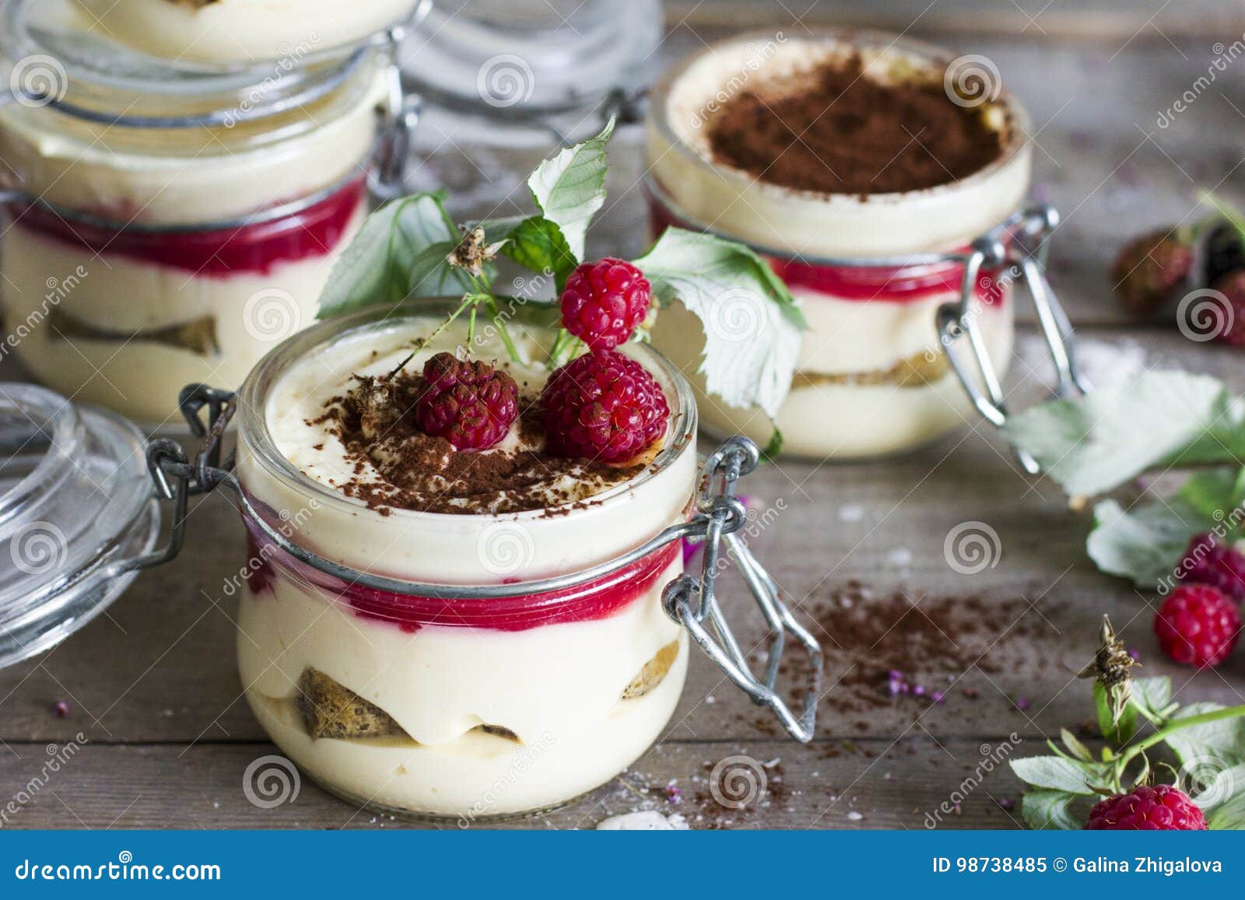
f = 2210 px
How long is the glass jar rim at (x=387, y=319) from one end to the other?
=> Approximately 0.079 metres.
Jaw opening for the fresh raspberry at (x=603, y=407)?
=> Approximately 0.021 metres.
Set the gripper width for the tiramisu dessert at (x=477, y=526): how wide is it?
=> Approximately 0.071 metres.
